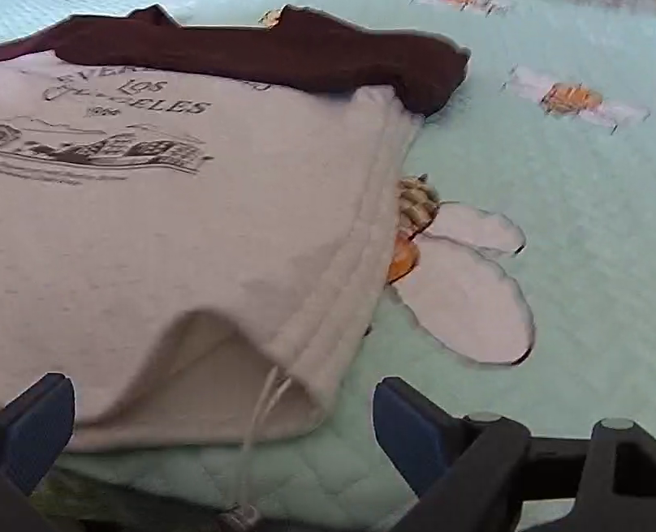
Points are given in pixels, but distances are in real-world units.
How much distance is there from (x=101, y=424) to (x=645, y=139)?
1.543 feet

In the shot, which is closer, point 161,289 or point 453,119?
point 161,289

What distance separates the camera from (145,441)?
19.4 centimetres

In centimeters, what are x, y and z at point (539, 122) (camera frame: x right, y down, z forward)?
(18.0, -11.8, 47.7)

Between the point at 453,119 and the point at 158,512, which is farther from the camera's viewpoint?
the point at 453,119

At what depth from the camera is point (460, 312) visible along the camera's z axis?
275mm

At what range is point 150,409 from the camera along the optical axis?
0.666ft

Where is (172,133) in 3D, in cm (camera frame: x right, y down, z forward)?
(-10.1, -8.8, 38.5)

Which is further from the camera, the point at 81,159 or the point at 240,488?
the point at 81,159

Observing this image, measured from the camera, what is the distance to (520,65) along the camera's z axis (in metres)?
0.614

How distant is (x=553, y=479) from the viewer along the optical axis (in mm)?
87

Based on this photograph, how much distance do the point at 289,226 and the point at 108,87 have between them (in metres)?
0.267

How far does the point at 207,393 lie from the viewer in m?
0.212

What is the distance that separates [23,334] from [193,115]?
23.4cm

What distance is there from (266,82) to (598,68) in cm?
40.8

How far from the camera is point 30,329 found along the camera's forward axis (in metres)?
0.223

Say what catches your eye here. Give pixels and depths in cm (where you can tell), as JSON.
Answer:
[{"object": "cream sweatshirt", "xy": [63, 232], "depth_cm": 28.2}, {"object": "drawstring", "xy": [241, 521], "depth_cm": 18.3}, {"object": "dark maroon garment", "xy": [265, 53]}, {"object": "mint quilted bedspread", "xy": [632, 215], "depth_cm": 35.4}]

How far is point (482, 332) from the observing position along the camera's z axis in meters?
0.263
